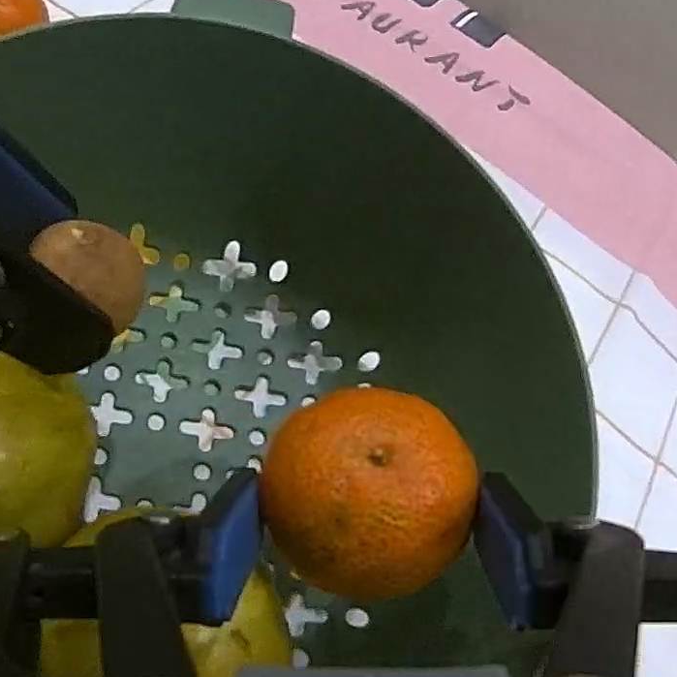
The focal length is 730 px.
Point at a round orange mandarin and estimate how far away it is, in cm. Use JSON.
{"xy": [374, 488], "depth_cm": 12.8}
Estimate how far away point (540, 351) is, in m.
0.182
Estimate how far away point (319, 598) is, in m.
0.204
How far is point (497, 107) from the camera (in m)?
0.338
